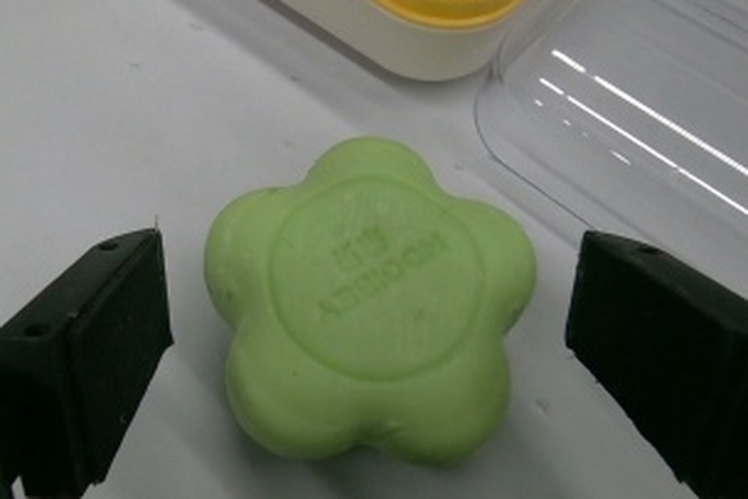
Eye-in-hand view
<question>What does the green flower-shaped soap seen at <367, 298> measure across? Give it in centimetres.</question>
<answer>I'd estimate 5.9 centimeters.</answer>
